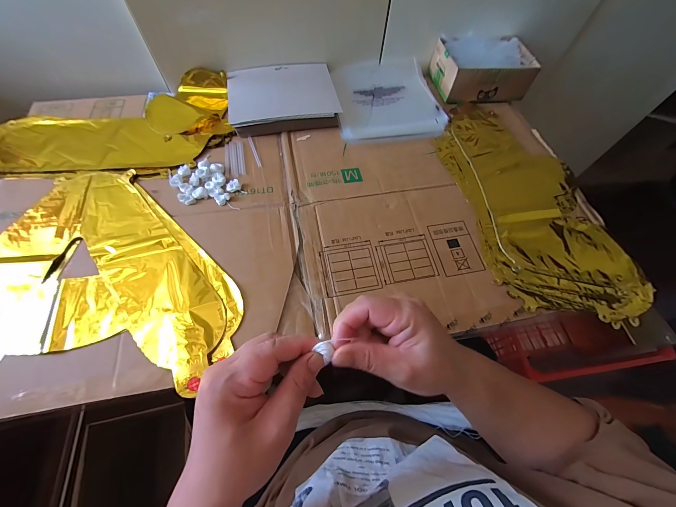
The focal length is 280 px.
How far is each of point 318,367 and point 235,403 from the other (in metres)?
0.059

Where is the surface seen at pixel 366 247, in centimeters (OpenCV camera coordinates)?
(4.5, -0.9, 44.5)

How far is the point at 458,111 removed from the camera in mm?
612

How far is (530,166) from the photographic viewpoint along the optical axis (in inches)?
23.93

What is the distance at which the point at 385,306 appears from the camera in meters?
0.207

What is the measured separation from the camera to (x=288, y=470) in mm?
414

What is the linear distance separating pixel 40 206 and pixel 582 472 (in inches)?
29.47

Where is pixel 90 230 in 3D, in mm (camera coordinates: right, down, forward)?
(-374, -35, 429)

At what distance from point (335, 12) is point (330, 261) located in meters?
0.562

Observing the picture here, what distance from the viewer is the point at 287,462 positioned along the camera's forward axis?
0.429m

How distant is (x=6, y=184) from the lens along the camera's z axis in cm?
48.0

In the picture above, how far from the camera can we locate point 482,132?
0.576m

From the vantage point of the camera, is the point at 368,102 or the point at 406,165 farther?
the point at 368,102

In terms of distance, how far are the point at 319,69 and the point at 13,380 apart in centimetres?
70.7

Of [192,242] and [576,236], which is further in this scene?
[576,236]

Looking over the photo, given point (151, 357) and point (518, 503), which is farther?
point (151, 357)

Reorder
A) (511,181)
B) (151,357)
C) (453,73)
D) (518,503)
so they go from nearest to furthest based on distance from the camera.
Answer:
(518,503) → (151,357) → (453,73) → (511,181)

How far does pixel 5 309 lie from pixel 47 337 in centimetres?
7.5

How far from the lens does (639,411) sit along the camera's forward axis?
2.375 feet

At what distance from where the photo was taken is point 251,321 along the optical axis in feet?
1.252

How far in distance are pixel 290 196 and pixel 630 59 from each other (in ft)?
3.912

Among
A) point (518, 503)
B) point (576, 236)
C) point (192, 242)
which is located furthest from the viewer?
point (576, 236)

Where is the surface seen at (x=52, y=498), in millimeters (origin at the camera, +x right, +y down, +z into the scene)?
(-883, 758, 879)
